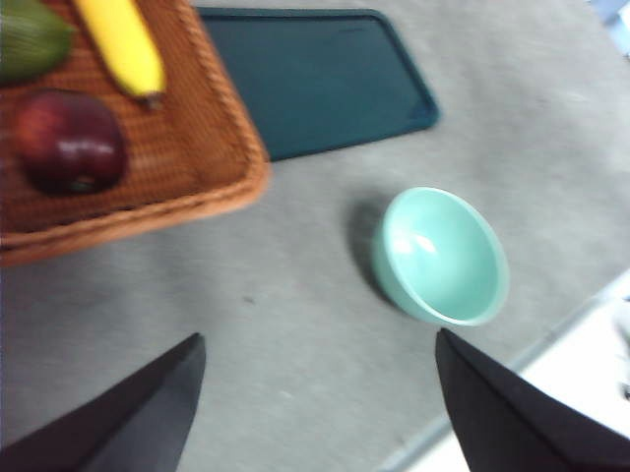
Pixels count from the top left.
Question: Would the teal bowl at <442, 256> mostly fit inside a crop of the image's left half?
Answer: No

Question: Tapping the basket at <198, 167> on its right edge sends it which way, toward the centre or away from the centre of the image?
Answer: Away from the centre

